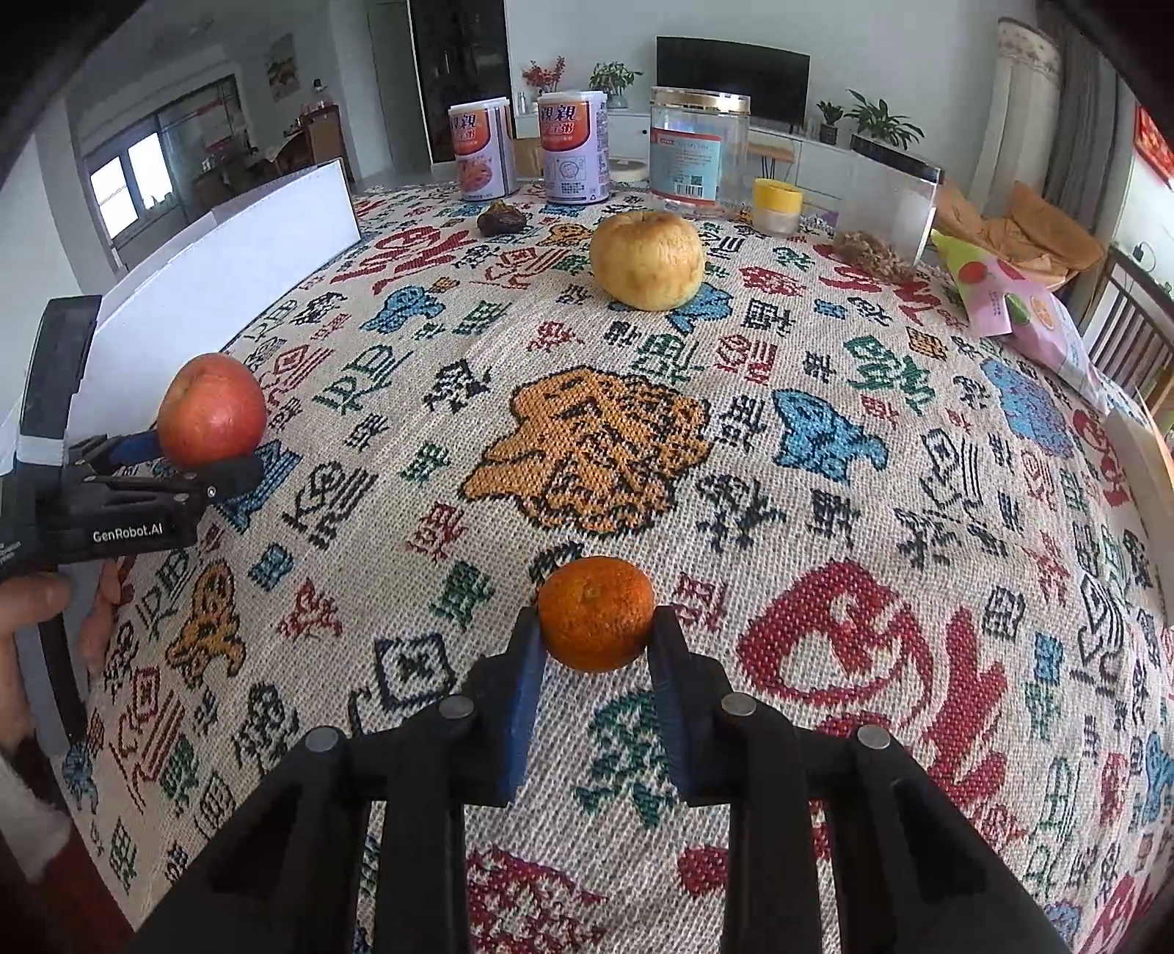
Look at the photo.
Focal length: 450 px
Could you tell me the width of the orange at 596,604, in centimeters? Around 3.0cm
What's the depth of the patterned cloth in this frame, in centimeters? Around 15.1cm
What is the depth value of the small reddish fruit at 213,415, in centimeters? Around 15.4cm
The orange at 596,604 is how far from the small reddish fruit at 213,415, in centimeters? Around 19.6cm
